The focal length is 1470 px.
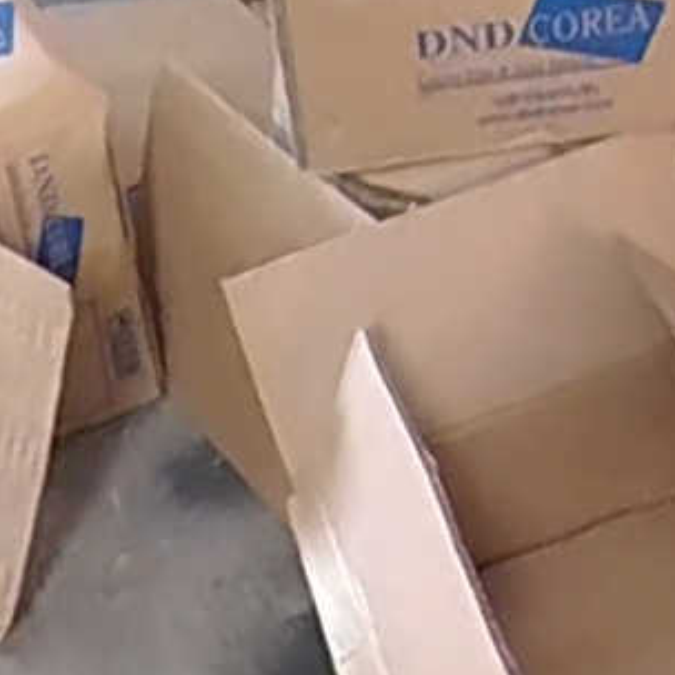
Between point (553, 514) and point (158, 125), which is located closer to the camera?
point (553, 514)

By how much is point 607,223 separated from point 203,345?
1.114 feet

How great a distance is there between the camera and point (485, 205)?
3.140 ft

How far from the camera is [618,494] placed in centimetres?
94.4

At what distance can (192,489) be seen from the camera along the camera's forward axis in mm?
1138

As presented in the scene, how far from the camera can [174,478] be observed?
114.1 cm

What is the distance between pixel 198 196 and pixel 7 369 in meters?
0.216

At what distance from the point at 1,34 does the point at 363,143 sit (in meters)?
0.313

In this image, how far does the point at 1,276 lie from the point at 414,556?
0.368m

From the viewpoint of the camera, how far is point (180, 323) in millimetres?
1153

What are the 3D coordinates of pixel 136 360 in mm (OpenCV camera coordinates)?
(-154, 17, 1143)

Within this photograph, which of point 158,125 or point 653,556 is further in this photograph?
point 158,125

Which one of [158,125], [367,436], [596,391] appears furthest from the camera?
[158,125]

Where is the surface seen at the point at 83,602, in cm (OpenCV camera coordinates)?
(-17.3, 18.0, 103.7)

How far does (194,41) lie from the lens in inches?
55.13

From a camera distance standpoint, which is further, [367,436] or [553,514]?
[553,514]

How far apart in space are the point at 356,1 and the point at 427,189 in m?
0.148

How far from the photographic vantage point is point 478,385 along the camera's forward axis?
0.949 meters

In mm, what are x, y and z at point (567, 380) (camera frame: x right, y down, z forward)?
(146, 27, 934)

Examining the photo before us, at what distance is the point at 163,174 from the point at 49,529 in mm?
284

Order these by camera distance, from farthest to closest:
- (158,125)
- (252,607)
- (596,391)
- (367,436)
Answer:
(158,125) > (252,607) > (596,391) > (367,436)

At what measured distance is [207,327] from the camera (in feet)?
3.660

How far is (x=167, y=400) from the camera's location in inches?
46.20
